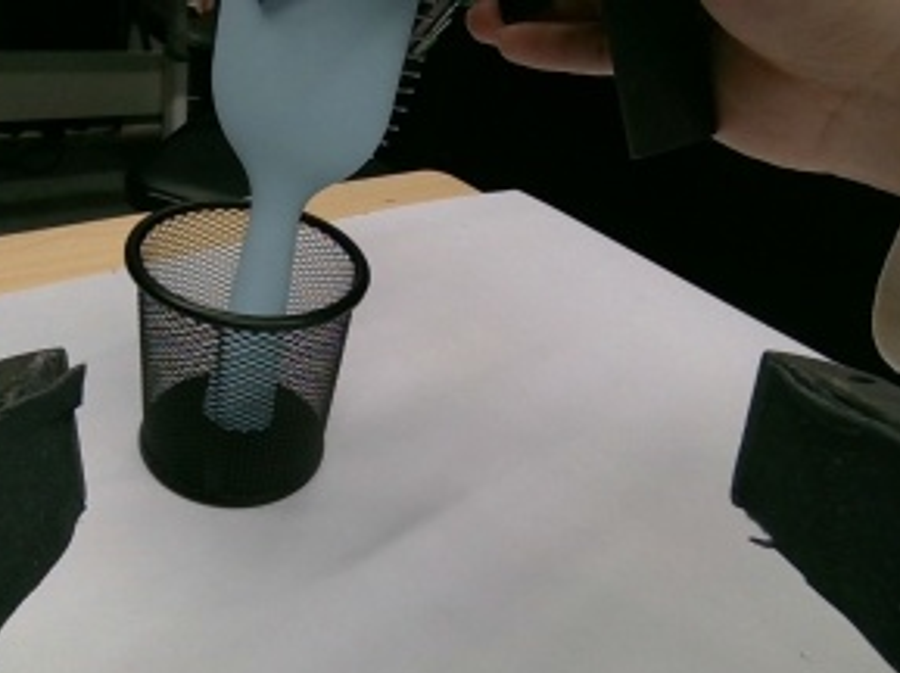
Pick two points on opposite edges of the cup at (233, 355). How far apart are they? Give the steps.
Physical size ≈ 7.4 cm
Endpoints: (141, 355), (341, 355)
Size in pixels = 341 - 141 = 200 px
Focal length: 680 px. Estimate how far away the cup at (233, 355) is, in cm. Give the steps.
Depth = focal length · physical size / size in pixels = 680 · 7.4 / 200 = 25.2 cm
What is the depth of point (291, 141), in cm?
23.0
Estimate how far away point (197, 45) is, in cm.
172.5
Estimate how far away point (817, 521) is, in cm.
8.3
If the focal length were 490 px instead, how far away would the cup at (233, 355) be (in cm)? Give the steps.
Depth = focal length · physical size / size in pixels = 490 · 7.4 / 200 = 18.1 cm
